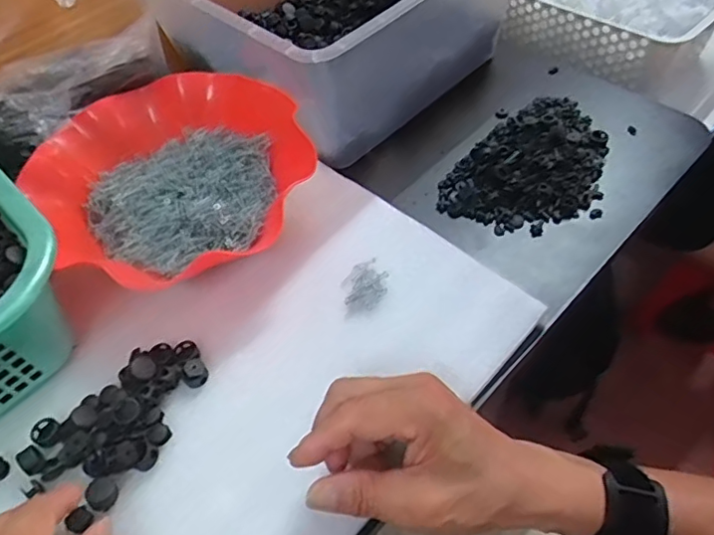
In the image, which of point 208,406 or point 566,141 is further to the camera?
point 566,141

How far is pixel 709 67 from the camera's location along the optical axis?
71.5 centimetres

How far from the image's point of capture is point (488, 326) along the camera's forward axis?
40.1cm

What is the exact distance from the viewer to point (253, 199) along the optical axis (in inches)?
18.26

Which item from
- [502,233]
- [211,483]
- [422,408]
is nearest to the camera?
[422,408]

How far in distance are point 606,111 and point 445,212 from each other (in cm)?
20.3

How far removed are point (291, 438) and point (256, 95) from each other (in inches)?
11.68

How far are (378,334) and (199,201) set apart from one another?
18.9 centimetres

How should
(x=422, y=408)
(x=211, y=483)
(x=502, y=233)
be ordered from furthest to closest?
(x=502, y=233), (x=211, y=483), (x=422, y=408)

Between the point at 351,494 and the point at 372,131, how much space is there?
0.32m

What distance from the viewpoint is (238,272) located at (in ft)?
1.48

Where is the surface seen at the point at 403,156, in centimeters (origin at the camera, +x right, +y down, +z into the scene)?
(4.7, -11.2, 56.0)

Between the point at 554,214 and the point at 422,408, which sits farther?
the point at 554,214

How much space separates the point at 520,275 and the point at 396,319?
10.2 centimetres

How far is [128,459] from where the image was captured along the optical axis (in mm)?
359

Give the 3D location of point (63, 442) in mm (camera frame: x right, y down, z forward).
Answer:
(-190, 113, 383)

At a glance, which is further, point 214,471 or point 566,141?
point 566,141

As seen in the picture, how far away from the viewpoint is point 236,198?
0.47m

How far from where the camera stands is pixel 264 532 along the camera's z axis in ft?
1.14

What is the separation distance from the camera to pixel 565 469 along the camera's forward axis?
1.068 feet

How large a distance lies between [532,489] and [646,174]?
0.32m

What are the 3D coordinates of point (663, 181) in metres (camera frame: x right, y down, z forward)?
(0.274, -0.077, 0.490)

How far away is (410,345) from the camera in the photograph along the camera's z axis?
39.7 cm
